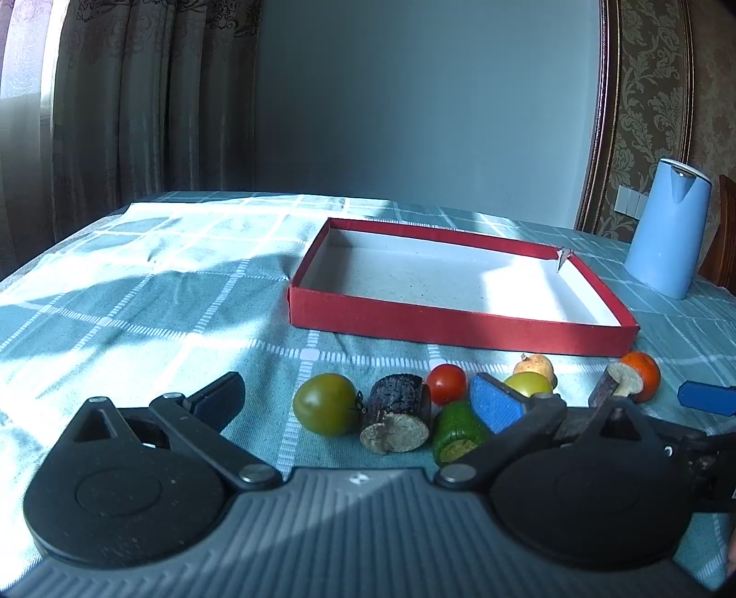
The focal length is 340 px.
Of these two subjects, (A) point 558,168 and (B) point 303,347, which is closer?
(B) point 303,347

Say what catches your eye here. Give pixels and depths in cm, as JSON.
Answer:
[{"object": "red tray", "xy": [455, 322], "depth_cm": 24.1}, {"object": "green cut chunk", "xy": [457, 432], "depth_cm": 15.2}, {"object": "dull green tomato", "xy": [326, 404], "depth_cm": 16.2}]

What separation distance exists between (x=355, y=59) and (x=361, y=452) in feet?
4.026

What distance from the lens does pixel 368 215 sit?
54.6cm

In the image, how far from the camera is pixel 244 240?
403 millimetres

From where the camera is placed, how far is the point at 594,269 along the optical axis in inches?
17.93

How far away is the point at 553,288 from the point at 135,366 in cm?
42.5

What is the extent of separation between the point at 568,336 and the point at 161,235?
0.475 m

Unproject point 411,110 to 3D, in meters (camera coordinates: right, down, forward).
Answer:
(0.181, -0.611, 1.037)

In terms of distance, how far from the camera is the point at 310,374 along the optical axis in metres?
0.217

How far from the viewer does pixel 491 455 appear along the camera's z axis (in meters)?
0.066

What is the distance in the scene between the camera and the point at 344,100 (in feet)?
3.538

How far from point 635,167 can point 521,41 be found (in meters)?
0.557

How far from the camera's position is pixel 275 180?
1.268 meters

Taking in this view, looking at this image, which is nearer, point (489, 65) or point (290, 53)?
point (489, 65)

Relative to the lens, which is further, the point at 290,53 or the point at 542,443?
the point at 290,53

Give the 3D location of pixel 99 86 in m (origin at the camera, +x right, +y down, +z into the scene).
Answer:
(-0.645, -0.511, 0.552)

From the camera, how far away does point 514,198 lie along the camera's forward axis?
105.8 cm
